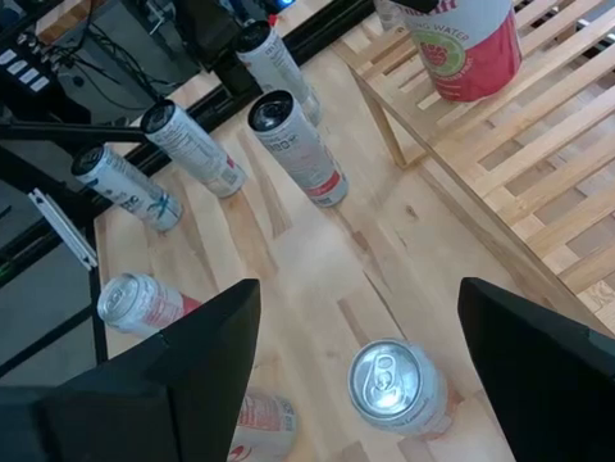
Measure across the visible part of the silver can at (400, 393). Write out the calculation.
Actual span ~ 6.1 cm
Edge pixels: (400, 340), (400, 433)
Span in pixels = 433 - 340 = 93 px
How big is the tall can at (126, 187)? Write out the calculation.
Actual span ~ 15.8 cm
Edge pixels: (82, 155), (176, 224)
Span in pixels = sqrt((176 - 82)**2 + (224 - 155)**2) = 117 px
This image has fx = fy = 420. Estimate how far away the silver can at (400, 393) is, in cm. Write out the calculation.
Depth = focal length * actual span / span in pixels = 420 * 6.1 / 93 = 27.5 cm
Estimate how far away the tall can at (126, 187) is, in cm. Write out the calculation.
Depth = focal length * actual span / span in pixels = 420 * 15.8 / 117 = 56.7 cm
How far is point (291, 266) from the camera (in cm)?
51.9
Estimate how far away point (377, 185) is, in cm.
52.3
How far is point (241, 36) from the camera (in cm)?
52.1
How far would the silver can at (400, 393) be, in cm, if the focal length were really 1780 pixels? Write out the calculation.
Depth = focal length * actual span / span in pixels = 1780 * 6.1 / 93 = 116.8 cm
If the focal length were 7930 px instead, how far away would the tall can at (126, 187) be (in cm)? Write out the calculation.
Depth = focal length * actual span / span in pixels = 7930 * 15.8 / 117 = 1070.9 cm
